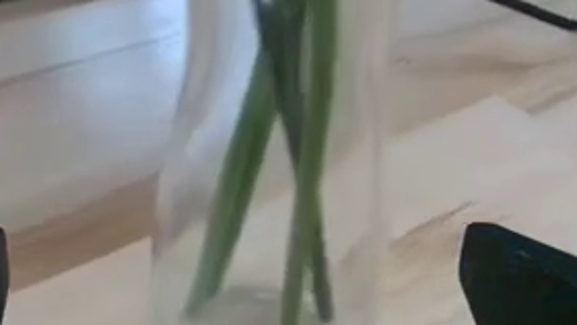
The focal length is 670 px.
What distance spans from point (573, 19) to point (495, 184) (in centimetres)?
17.7

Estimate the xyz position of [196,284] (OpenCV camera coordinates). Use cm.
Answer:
(-2.9, 3.8, 20.5)

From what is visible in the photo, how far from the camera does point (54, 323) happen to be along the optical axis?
0.19 meters

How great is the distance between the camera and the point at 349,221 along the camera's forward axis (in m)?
0.24

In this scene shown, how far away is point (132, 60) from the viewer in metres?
0.32

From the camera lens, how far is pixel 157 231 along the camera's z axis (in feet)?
0.74

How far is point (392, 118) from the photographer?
299 millimetres

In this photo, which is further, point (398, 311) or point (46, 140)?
point (46, 140)

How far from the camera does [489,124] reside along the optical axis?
302 mm

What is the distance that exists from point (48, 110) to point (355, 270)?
15.0cm

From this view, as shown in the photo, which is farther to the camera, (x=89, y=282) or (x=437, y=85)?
(x=437, y=85)

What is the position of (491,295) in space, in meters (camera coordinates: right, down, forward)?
(0.029, 0.019, 0.105)

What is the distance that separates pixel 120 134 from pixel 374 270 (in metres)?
0.12

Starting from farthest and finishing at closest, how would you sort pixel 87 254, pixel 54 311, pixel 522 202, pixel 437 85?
pixel 437 85 > pixel 522 202 > pixel 87 254 > pixel 54 311

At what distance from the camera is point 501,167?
27.6 cm

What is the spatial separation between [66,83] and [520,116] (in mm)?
204

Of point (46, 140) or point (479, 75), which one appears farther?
point (479, 75)

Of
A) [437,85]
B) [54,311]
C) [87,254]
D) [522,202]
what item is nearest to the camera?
[54,311]

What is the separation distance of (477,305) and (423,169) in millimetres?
163

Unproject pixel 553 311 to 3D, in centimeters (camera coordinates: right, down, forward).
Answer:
(3.3, 1.9, 9.1)

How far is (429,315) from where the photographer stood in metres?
0.21

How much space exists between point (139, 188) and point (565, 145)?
0.18 m

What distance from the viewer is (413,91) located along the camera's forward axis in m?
0.32
